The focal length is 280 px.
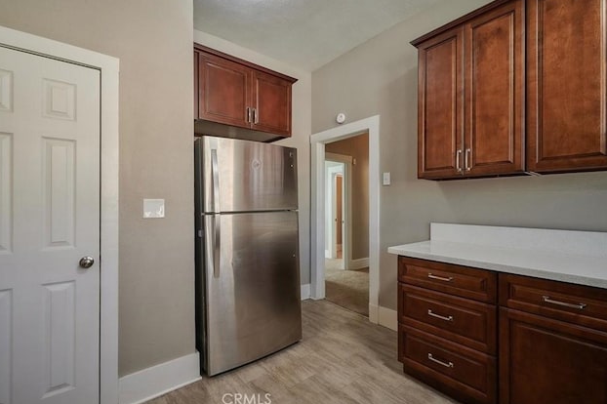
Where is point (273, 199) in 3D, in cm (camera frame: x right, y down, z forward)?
(-24, -2, 226)

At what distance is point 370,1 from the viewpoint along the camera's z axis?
2.35 m

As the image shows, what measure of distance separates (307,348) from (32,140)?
2.30m

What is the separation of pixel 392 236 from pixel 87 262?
238 centimetres

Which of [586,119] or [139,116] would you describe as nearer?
[586,119]

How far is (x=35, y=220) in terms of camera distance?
146 centimetres

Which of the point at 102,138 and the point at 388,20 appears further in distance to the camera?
the point at 388,20

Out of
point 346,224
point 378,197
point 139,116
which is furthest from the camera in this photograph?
point 346,224

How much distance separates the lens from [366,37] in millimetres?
2890

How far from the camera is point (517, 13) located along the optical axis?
1638 millimetres

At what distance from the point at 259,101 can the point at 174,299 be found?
1.75 metres

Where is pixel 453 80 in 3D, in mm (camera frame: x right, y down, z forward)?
(1030, -836, 1925)

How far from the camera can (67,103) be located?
60.0 inches

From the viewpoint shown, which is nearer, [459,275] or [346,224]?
[459,275]

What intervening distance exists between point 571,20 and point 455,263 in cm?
143

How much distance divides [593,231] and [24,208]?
3.13m

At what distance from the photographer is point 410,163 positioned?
260 centimetres

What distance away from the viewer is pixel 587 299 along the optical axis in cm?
122

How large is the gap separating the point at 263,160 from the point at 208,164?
428 mm

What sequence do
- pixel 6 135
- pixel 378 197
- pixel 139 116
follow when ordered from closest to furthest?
pixel 6 135
pixel 139 116
pixel 378 197

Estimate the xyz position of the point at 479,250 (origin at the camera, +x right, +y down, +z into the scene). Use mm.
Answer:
(1171, 321, 1869)

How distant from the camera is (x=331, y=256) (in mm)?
6494

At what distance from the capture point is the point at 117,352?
166 centimetres
